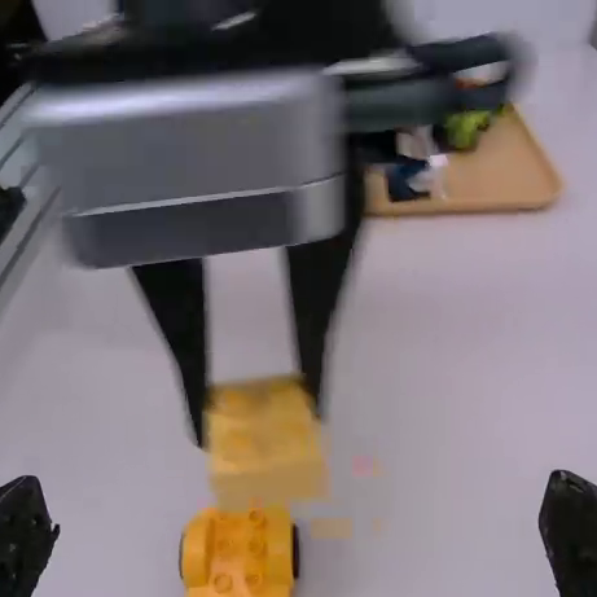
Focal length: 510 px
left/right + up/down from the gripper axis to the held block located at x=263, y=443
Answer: left: 0.9 centimetres, down: 2.9 centimetres
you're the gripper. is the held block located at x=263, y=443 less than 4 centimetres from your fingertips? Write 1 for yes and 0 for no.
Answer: 0
